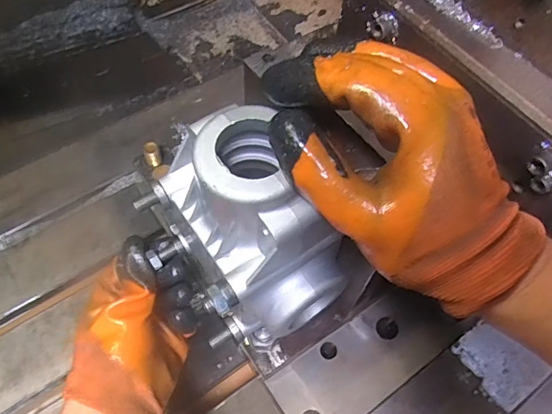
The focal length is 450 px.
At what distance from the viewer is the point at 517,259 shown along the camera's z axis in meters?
0.21

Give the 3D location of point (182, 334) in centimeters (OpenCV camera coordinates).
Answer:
(-7.8, 10.6, 37.9)

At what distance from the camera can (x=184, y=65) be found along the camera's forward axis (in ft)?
4.90

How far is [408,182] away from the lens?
0.20m

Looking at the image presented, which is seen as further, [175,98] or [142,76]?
[142,76]

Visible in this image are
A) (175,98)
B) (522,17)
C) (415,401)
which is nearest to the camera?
(522,17)

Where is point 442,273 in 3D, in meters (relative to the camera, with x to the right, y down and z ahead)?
(0.077, 0.031, 0.210)

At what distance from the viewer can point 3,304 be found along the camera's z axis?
0.53 metres

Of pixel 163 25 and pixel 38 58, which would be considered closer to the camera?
pixel 38 58

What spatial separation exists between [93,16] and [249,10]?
566 mm

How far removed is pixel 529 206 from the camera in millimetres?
385

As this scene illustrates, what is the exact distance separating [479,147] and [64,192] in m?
0.54

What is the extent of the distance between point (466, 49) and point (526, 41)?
0.04 m

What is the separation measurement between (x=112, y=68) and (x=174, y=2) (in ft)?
1.36

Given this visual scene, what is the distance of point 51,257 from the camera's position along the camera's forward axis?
0.56m

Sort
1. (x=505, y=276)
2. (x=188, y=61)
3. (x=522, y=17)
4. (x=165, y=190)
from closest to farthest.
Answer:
1. (x=505, y=276)
2. (x=165, y=190)
3. (x=522, y=17)
4. (x=188, y=61)

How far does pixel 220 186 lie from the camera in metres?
0.23

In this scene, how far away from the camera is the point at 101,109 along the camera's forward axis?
3.657 feet

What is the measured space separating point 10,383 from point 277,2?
1.48 meters

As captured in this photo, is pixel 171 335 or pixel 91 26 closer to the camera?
pixel 171 335

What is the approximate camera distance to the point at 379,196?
8.01 inches

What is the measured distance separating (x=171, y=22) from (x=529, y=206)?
4.731 ft

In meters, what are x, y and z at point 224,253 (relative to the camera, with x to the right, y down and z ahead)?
(-0.030, 0.027, 0.263)
